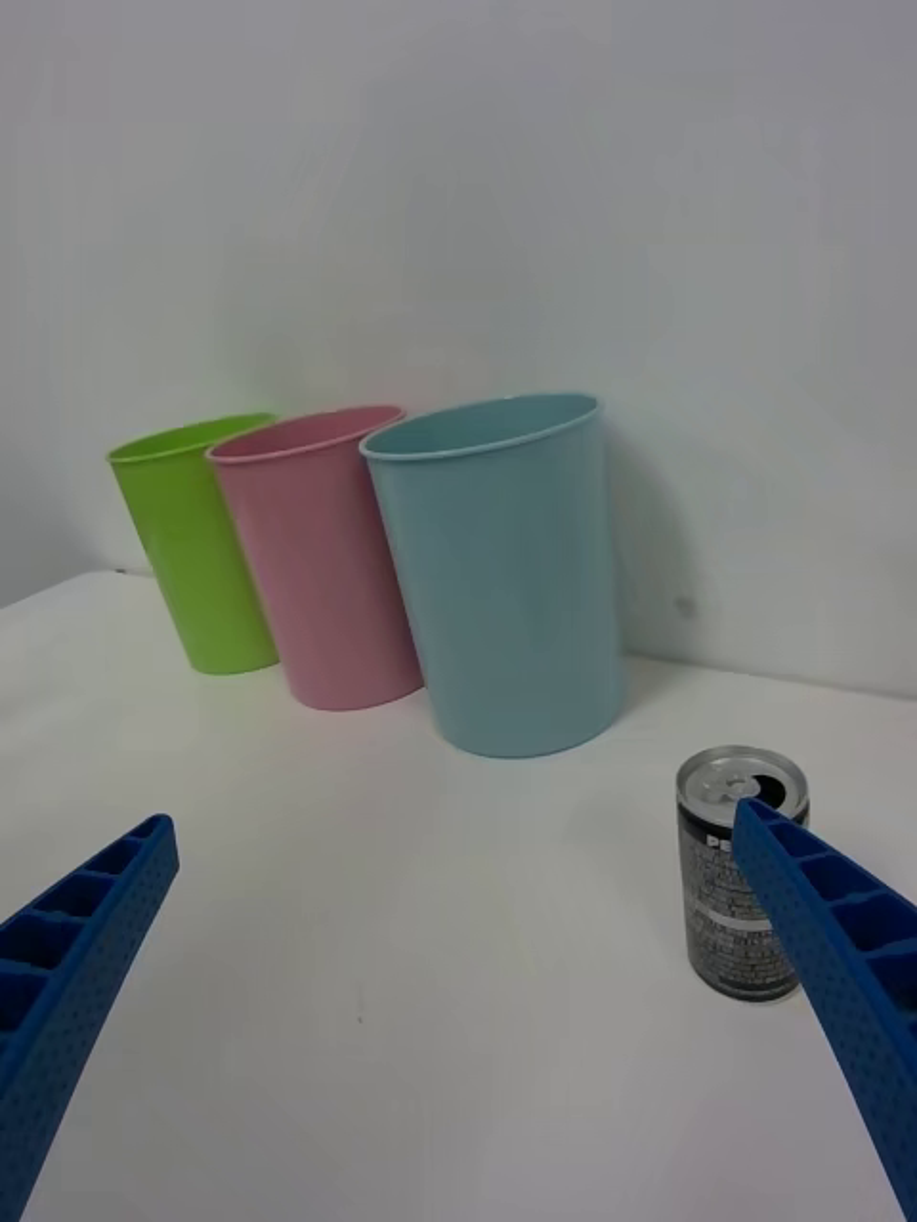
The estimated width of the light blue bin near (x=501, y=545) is 14.3 centimeters.
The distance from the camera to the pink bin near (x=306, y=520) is 55.2 centimeters.
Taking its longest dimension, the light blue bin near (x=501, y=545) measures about 26.1 centimeters.
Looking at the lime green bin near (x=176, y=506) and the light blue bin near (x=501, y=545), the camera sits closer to the light blue bin.
